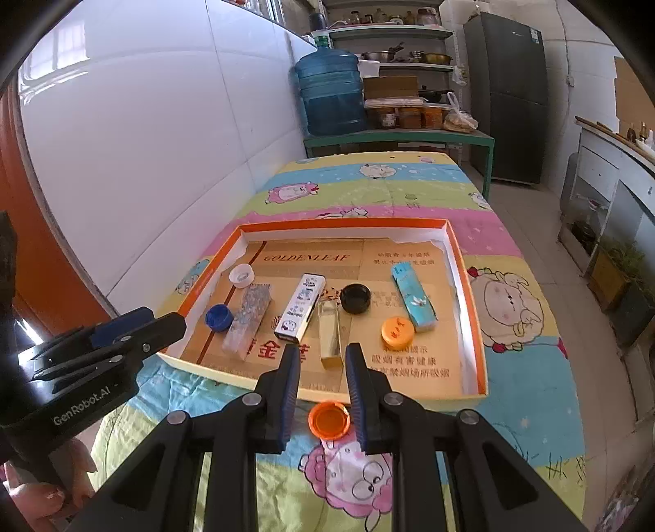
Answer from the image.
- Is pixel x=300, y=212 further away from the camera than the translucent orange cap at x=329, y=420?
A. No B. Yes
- B. Yes
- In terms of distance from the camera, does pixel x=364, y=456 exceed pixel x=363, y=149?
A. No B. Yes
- A. No
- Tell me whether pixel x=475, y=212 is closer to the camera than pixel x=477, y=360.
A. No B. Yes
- A. No
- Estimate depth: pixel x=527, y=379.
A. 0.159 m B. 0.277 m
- A. 0.159 m
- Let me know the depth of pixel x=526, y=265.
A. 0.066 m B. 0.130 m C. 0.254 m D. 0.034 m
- C. 0.254 m
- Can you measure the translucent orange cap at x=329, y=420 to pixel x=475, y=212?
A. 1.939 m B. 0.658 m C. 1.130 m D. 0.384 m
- D. 0.384 m
